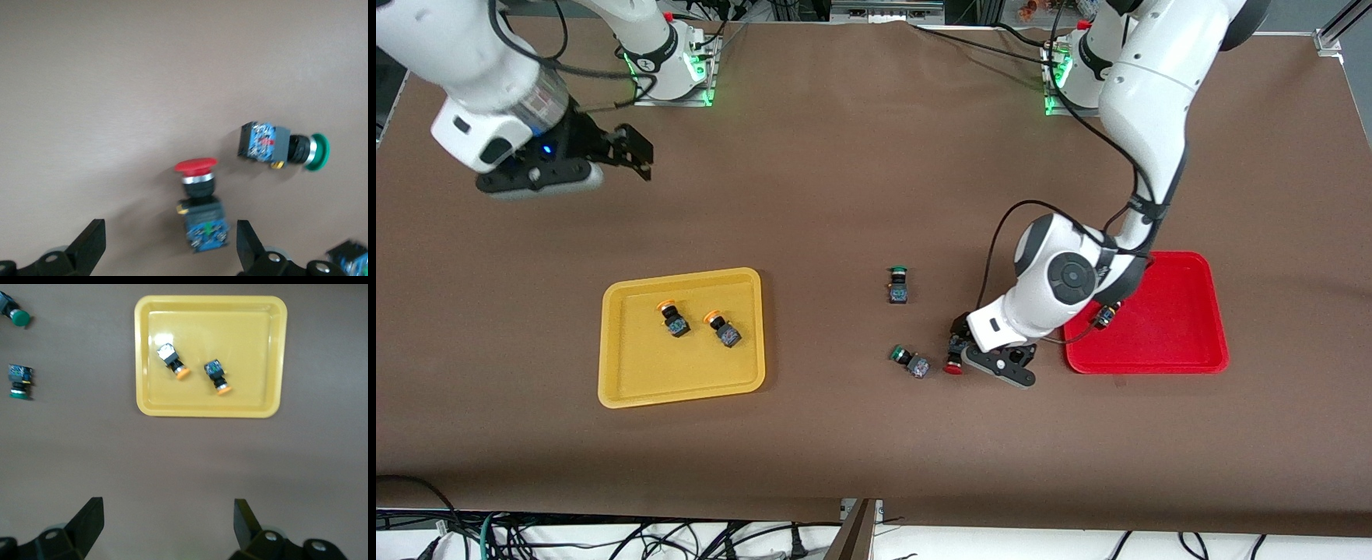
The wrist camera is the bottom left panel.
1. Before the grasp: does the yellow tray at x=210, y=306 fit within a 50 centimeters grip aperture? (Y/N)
Y
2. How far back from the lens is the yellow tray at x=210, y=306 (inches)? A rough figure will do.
20 inches
